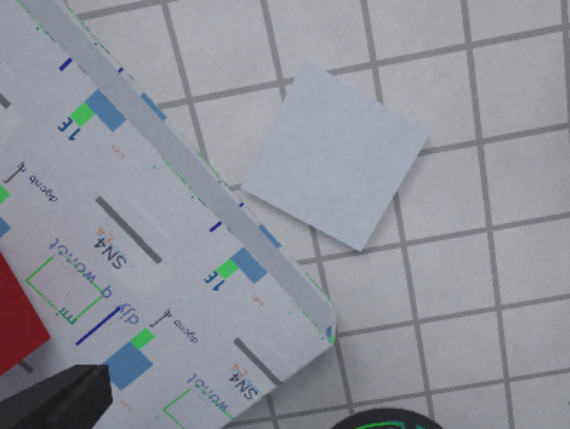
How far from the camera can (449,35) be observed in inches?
5.98

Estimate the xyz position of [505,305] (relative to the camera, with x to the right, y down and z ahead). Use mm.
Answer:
(89, 37, 170)

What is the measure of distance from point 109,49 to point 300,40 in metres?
0.067

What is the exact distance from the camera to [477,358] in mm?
176

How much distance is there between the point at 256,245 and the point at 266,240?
12 millimetres

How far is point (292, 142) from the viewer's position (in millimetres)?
163

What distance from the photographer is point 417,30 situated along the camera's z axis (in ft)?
0.503

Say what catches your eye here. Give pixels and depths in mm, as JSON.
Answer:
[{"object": "tile", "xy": [333, 156], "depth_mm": 162}, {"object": "book", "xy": [89, 238], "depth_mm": 153}]

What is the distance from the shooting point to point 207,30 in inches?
6.46

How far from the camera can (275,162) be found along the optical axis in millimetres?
166

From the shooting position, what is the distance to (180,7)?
16.4 centimetres

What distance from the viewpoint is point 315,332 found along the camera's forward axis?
150mm

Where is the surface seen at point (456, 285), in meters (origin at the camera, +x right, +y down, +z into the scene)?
(0.068, 0.028, 0.171)
